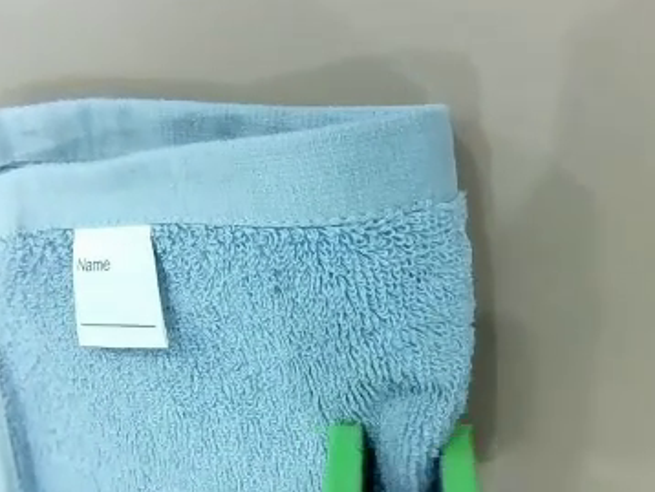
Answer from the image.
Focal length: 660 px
Query: Is the pale blue-grey towel at pixel (214, 364) nearer than 0.4 meters to the camera or not?
Result: Yes
Query: Estimate depth: the spot at pixel (114, 167). (Unit: meters)
Result: 0.16 meters
Query: Under 0.07 meters from the camera, the spot at pixel (44, 348)?
Result: No
Query: The spot at pixel (33, 445) is less than 0.089 meters from camera, true?
Result: No
